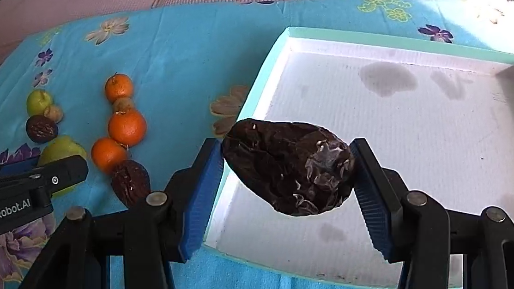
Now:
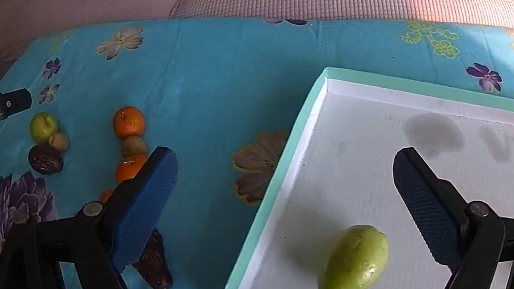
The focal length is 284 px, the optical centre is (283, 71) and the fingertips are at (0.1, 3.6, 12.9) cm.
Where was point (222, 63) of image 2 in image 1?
[200, 36]
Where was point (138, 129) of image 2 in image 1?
[127, 91]
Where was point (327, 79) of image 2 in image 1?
[289, 37]
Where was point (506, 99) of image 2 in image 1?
[455, 46]
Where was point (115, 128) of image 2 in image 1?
[107, 93]
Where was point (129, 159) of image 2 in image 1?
[120, 111]
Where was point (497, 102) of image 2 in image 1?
[446, 49]
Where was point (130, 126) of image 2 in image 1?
[121, 89]
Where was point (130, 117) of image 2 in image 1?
[120, 82]
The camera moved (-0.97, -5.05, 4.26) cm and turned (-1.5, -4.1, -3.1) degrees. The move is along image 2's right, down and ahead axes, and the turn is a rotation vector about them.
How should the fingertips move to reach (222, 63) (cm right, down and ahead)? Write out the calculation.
Match in image 1: (200, 36)
Lens distortion: small
With the camera's turn undone = (200, 36) rotated by (1.5, 4.1, 3.1) degrees = (224, 25)
Disparity in y = 25 - 63 = -38 px
Pixels from centre = 25 - 71 = -46 px
Depth = (focal length × move down - pixels from centre × move ahead) / disparity = (284 × (-5.05) - (-46) × 4.26) / (-38) = (-1434.2 - (-195.96)) / (-38) = -1238.24 / (-38) = 32.6 cm
Right of the camera = (x - centre x) × depth / focal length = (222 - 283) × 32.6 / 284 = -7.0 cm
Down from the camera = (y - centre y) × depth / focal length = (63 - 71) × 32.6 / 284 = -0.9 cm
Offset = (right, down, depth) - fingertips = (-7.0, -0.9, 32.6) - (0.1, 3.6, 12.9) = (-7.1, -4.5, 19.7) cm
Between the fingers? no
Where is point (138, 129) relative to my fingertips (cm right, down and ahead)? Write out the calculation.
Match in image 1: (127, 91)
Lens distortion: too large to triangulate
Depth by eye ≈ 24.9 cm
Right of the camera ≈ -14.3 cm
Down from the camera ≈ 5.6 cm
Offset = (right, down, depth) - fingertips = (-14.3, 5.6, 24.9) - (0.1, 3.6, 12.9) = (-14.4, 2.0, 12.0) cm
Between the fingers? no
